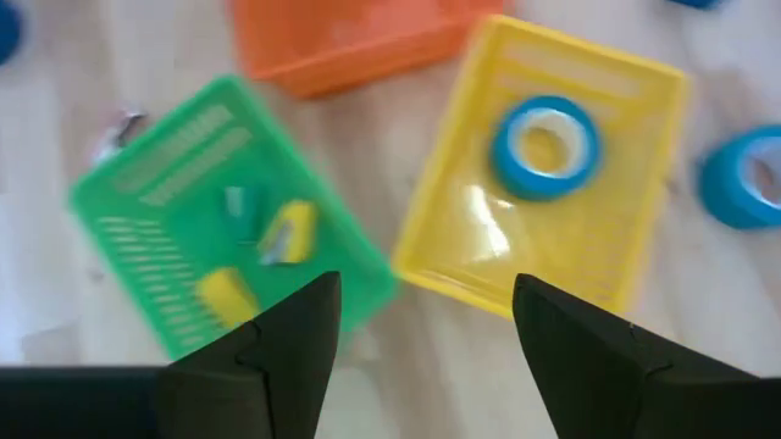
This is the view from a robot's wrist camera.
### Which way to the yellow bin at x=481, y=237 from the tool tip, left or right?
right

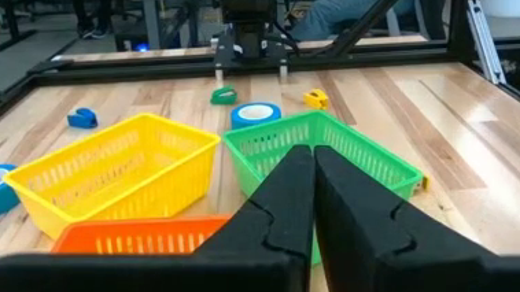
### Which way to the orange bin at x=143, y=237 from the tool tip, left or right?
left

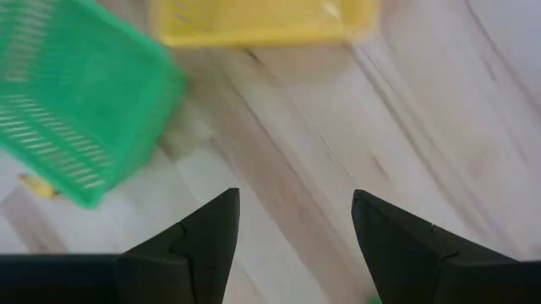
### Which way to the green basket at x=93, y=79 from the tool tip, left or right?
left

